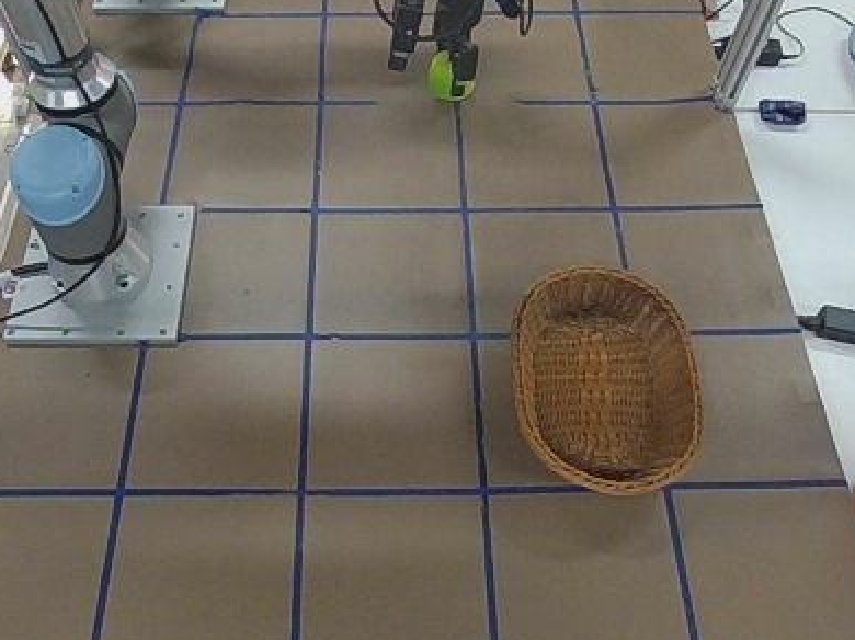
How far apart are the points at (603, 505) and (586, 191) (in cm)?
53.9
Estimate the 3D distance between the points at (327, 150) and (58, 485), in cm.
69.1
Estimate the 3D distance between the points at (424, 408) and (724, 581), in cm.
43.9
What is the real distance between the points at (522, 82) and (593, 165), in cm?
22.8
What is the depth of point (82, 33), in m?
1.013
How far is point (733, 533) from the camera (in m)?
1.030
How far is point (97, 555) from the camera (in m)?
1.025
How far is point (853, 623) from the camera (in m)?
0.974
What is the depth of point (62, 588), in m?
1.004
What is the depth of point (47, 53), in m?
0.999
